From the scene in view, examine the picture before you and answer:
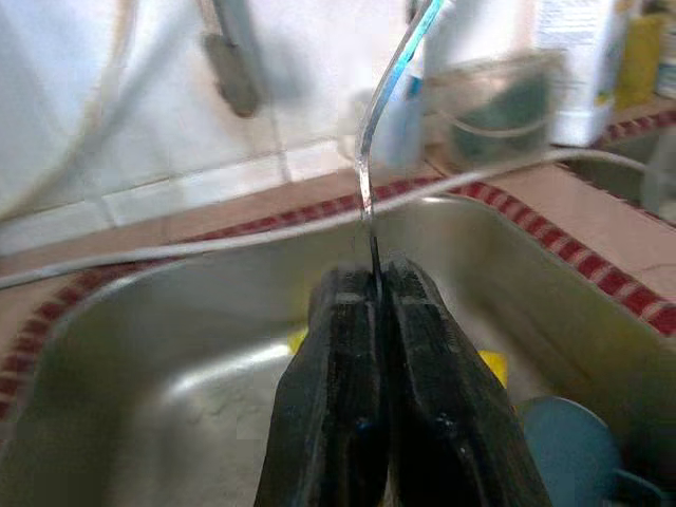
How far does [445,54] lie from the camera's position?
439 millimetres

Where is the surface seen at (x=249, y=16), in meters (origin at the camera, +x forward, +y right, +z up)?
(0.374, -0.078, 0.211)

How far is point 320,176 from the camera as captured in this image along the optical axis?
0.464 meters

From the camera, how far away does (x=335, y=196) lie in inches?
16.73

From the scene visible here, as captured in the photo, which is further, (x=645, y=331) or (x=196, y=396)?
(x=196, y=396)

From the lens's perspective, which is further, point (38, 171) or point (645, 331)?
point (38, 171)

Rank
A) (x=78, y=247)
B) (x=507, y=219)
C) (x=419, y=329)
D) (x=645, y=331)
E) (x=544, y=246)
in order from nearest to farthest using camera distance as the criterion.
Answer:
(x=419, y=329) → (x=645, y=331) → (x=544, y=246) → (x=507, y=219) → (x=78, y=247)

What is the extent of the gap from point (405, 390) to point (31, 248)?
48.1 centimetres

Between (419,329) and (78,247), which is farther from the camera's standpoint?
(78,247)

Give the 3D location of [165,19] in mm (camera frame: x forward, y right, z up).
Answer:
(357, -146, 199)

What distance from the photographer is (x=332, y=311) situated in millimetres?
75

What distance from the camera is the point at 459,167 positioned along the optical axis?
0.406 metres

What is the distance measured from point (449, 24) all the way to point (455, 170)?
152mm

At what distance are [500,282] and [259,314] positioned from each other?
0.775 feet

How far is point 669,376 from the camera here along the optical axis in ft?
0.788

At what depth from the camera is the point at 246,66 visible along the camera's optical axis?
39.5 centimetres

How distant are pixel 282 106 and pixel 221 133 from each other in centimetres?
6.7

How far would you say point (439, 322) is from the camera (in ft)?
0.233

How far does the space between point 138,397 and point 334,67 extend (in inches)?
14.55

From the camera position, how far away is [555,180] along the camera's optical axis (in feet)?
1.261

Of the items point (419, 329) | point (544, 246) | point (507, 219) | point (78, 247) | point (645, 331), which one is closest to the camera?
point (419, 329)

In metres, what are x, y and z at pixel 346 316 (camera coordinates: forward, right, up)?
(0.074, 0.002, -0.011)

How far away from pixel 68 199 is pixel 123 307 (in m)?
0.130
